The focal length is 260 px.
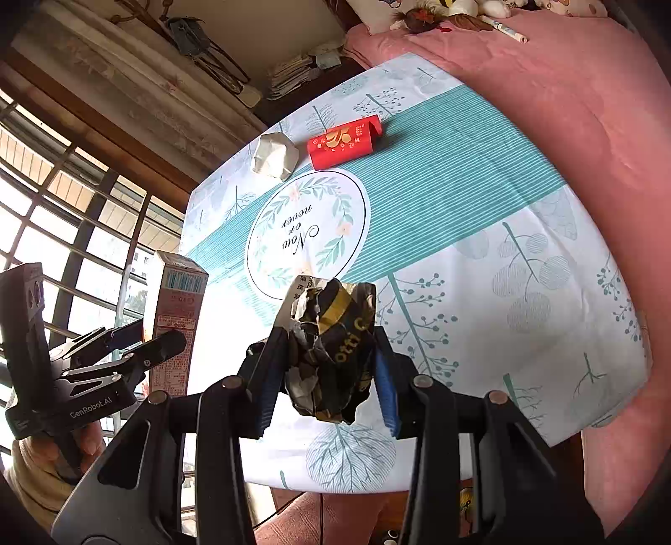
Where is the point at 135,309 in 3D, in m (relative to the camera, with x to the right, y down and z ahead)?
(-0.573, 0.141, 0.596)

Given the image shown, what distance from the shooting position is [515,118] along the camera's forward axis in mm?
365

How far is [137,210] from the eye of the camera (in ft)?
2.36

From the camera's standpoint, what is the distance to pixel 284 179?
1.320 ft

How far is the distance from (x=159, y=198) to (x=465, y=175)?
1007 mm

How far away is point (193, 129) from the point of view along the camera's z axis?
818 mm

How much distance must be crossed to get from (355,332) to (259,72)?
1383 mm

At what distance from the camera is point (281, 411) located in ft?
0.83

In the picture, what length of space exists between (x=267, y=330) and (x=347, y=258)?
0.13 m

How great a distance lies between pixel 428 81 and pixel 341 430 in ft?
1.65

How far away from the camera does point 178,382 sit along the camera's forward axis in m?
0.16

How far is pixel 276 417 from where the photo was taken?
252 mm

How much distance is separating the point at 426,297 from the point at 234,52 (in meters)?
1.36

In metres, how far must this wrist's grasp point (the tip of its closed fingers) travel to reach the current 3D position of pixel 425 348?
0.12

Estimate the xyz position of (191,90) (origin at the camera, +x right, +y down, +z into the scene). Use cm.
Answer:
(-54.7, -68.0, 75.1)

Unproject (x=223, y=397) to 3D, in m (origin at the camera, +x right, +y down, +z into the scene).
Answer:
(-0.033, 0.042, 0.068)

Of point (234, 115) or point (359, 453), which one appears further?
point (234, 115)

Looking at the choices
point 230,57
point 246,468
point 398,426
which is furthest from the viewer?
point 230,57

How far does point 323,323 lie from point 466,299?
0.533 ft

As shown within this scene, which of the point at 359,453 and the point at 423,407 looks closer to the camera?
the point at 423,407

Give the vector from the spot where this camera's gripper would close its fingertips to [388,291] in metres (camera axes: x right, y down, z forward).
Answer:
(0.057, -0.008, 0.117)

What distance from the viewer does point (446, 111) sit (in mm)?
289

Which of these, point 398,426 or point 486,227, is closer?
point 398,426

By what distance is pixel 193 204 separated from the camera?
594 mm

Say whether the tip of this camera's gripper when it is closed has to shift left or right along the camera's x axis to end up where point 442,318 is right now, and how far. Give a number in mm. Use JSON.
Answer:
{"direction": "right", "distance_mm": 98}

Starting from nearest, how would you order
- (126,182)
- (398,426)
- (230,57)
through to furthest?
(398,426), (126,182), (230,57)

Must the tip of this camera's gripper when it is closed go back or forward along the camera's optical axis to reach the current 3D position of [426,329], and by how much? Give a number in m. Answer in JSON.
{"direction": "forward", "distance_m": 0.083}
